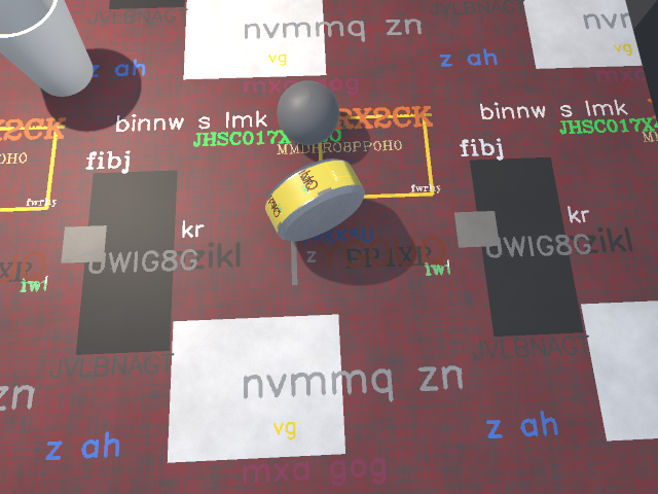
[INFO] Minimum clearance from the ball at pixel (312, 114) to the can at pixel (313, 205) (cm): 4.1
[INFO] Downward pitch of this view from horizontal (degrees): 72
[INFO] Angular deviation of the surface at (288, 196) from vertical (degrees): 56
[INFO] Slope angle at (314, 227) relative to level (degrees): 90
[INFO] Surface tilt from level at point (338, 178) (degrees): 28
